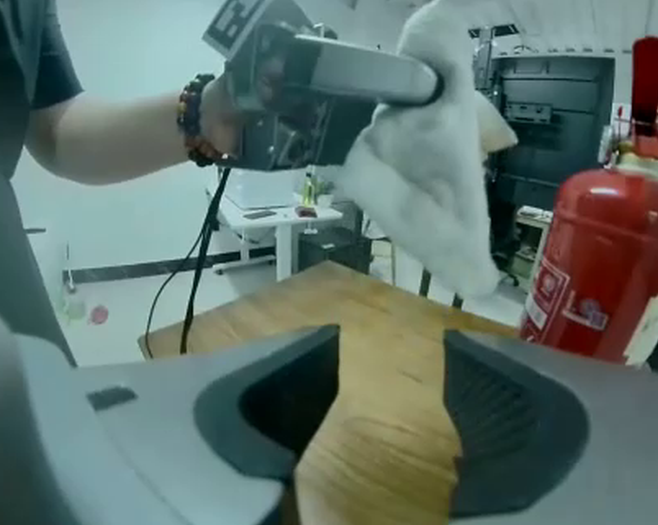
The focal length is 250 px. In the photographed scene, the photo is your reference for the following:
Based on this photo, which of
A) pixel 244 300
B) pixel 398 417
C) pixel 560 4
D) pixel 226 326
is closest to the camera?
pixel 398 417

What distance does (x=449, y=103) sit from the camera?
0.340ft

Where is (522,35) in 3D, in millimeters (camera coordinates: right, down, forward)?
(2104, -2551, 1464)

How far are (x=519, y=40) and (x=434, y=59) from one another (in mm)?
3563

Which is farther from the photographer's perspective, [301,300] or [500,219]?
[500,219]

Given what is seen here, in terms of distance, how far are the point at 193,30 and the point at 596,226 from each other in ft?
8.058

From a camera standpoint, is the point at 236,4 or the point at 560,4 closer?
the point at 236,4

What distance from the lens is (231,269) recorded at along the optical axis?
2303 mm

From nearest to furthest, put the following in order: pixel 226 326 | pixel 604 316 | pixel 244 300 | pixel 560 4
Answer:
pixel 604 316, pixel 226 326, pixel 244 300, pixel 560 4

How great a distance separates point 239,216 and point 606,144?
1.325 m

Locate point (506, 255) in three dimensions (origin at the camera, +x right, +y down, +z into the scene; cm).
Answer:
(188.3, 0.8, 223.9)

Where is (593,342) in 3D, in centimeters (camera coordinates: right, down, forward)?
(17.5, 7.0, 11.3)

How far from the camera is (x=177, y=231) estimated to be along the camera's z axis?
6.662 feet

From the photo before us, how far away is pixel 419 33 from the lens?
0.098 meters

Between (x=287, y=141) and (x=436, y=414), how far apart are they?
17.01 inches

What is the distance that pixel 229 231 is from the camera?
7.345 feet

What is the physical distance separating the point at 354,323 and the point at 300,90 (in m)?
0.520

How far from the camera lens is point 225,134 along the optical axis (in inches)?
7.44

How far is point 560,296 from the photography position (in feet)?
0.442

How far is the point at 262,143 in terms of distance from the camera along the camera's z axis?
0.170 m

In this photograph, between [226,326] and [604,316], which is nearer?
[604,316]

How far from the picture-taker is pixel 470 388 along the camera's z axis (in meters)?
0.076

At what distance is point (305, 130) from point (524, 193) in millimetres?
1018
